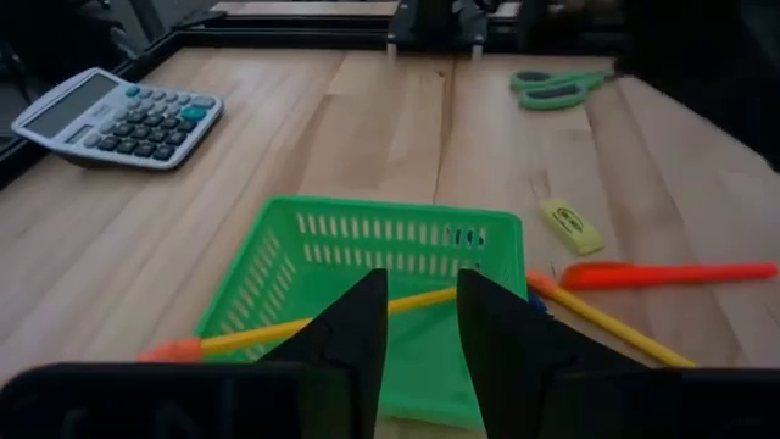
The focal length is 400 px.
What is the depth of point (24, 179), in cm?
35.8
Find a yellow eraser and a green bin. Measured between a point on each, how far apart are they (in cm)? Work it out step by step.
Yellow eraser: pixel (570, 226), depth ≈ 27.9 cm
Green bin: pixel (332, 283), depth ≈ 25.9 cm
Gap in the image plane ≈ 17.1 cm
Depth gap = 27.9 - 25.9 = 2.0 cm
Straight-line distance = sqrt(gap in the image plane^2 + depth gap^2) = sqrt(17.1^2 + 2.0^2) = 17.2 cm
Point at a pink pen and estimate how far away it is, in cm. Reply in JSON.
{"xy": [664, 274], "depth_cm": 24.5}
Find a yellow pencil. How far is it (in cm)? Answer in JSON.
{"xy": [256, 337], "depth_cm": 18.0}
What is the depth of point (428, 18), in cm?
48.3
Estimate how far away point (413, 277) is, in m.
0.26
